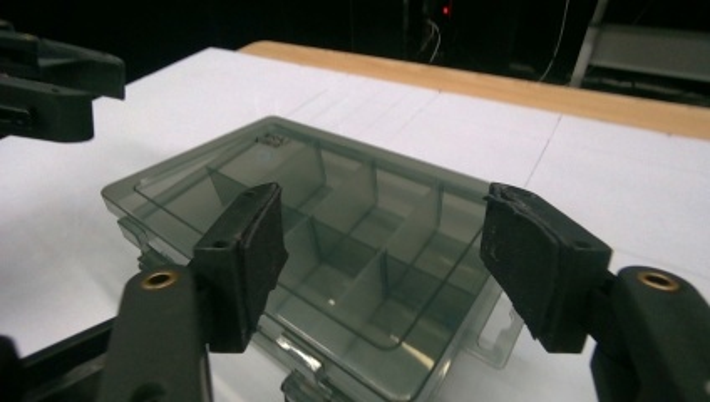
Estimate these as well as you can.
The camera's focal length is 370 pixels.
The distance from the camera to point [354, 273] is 8.2 inches.
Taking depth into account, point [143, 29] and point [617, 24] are 60.0 inches apart.
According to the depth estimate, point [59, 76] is 7.7 inches from the camera.
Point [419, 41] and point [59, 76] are 70.4 inches apart.
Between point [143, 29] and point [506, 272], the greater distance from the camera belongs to point [143, 29].
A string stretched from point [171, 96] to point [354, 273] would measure 14.7 inches.
